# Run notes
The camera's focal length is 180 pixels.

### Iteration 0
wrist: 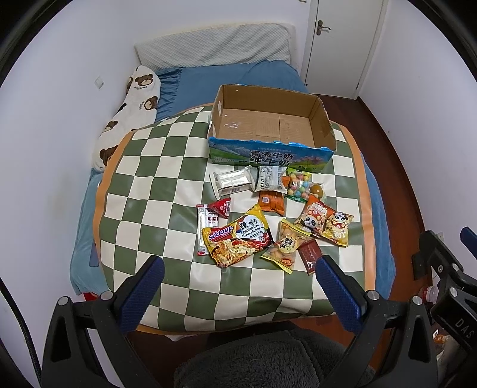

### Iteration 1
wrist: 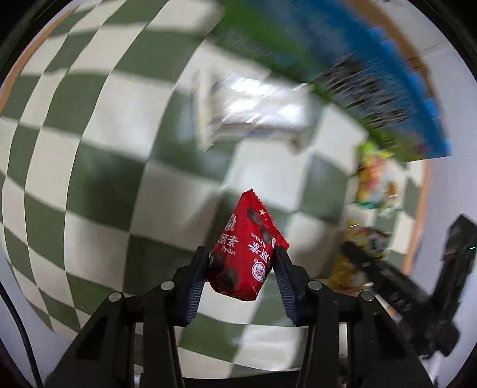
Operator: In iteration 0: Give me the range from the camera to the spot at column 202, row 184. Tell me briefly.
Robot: Around 1.4 feet.
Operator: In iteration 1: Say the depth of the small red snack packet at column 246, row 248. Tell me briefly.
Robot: 0.3 feet, roughly.
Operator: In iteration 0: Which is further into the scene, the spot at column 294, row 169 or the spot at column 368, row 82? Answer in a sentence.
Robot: The spot at column 368, row 82 is further away.
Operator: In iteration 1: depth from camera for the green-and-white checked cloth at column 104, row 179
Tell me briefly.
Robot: Somewhere near 0.4 feet.
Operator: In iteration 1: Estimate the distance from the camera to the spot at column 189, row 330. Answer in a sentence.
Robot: Its depth is about 0.6 feet.
